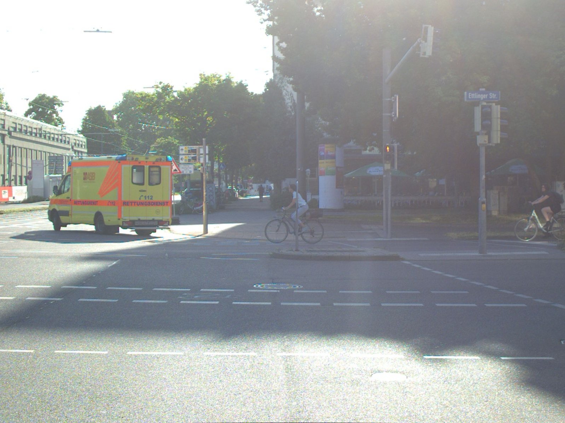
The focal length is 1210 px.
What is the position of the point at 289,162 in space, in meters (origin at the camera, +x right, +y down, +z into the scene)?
(0.41, -2.91, 71.91)

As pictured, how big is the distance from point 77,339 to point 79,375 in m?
2.43

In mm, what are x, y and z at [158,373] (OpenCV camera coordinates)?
(-1051, 1364, 10229)

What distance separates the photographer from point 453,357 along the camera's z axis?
1158 cm

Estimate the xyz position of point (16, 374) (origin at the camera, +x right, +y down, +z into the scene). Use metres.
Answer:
(-2.22, 1.35, 10.12)

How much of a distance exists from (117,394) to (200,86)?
69.4m

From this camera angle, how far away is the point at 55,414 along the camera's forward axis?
332 inches

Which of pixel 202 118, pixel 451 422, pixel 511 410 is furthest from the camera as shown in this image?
pixel 202 118

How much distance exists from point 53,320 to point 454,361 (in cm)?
508

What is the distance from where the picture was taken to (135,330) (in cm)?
1340

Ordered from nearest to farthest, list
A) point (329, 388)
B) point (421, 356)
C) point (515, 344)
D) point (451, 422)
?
point (451, 422), point (329, 388), point (421, 356), point (515, 344)

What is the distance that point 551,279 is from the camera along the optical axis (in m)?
20.3

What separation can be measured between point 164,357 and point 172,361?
14 cm

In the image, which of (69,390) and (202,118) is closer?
(69,390)

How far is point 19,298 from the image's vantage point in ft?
54.4

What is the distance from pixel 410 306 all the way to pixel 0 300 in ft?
18.1

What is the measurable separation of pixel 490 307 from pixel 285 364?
605 cm

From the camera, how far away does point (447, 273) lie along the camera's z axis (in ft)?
70.7

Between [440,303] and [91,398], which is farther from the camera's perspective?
[440,303]

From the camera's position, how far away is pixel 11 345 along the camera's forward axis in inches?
469

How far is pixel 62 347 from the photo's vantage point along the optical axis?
11.8 meters

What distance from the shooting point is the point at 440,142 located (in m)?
47.0

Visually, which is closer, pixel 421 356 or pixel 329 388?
pixel 329 388
